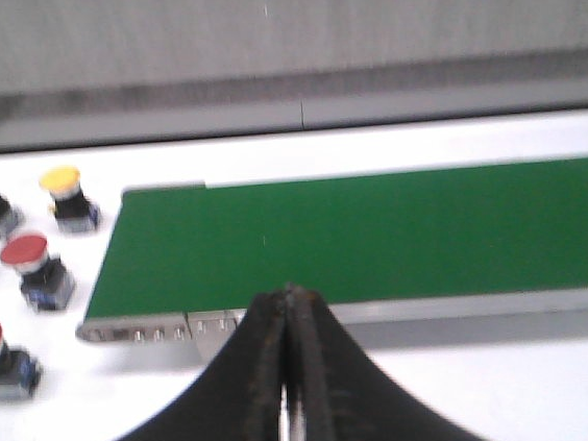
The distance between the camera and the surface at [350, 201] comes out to 443 mm.
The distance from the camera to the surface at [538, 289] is 362 mm.
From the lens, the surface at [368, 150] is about 603 mm away.
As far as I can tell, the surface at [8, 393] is 391 mm from the camera.
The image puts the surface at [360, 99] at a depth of 608 mm.
